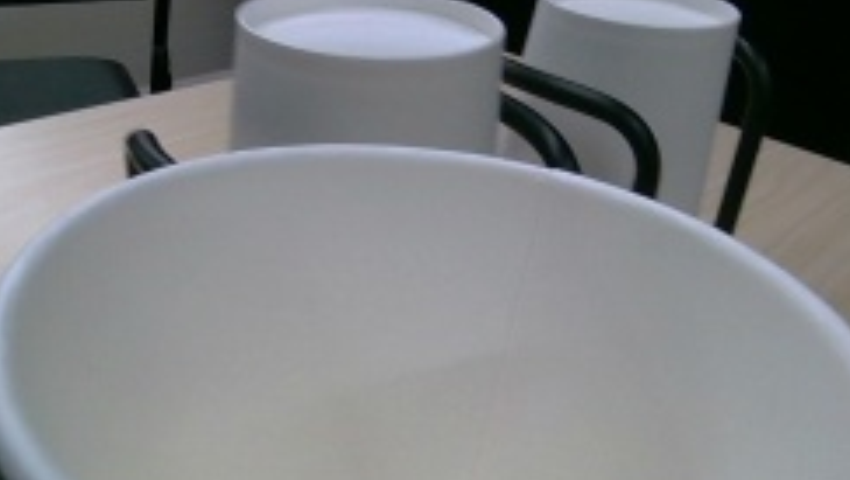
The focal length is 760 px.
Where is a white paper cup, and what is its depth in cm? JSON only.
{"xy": [365, 61], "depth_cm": 13.3}
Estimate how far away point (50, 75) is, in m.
1.24
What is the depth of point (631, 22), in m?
0.20
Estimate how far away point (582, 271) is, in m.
0.10
